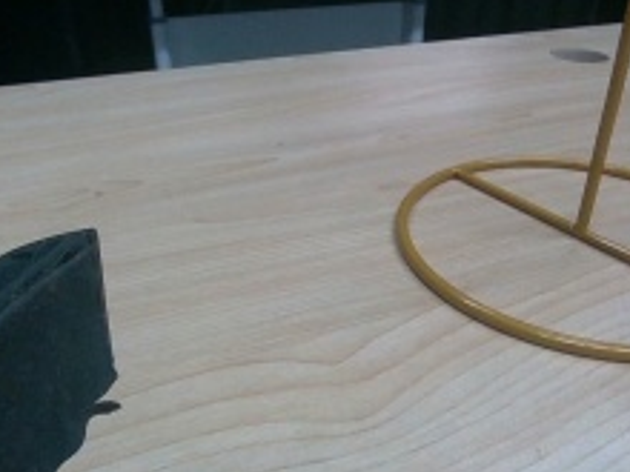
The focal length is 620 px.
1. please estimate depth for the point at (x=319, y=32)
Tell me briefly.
185.1 centimetres.
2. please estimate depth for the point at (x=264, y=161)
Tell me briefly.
34.1 centimetres.
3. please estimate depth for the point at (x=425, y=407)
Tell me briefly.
18.4 centimetres.
